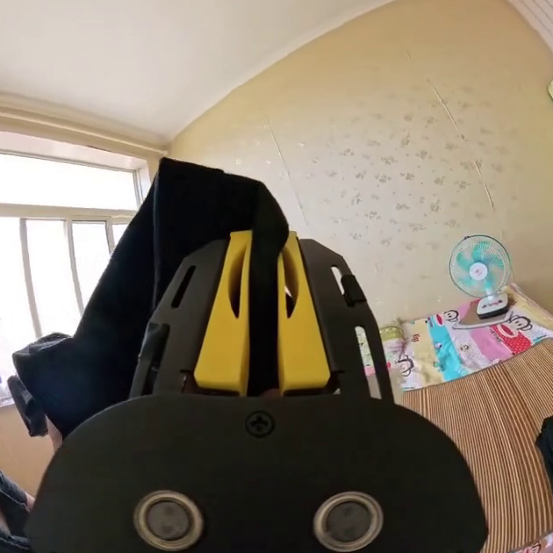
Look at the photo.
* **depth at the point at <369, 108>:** 5.2ft
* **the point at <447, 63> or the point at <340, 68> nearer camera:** the point at <447, 63>
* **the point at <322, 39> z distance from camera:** 5.2ft
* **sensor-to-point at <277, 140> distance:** 6.5ft
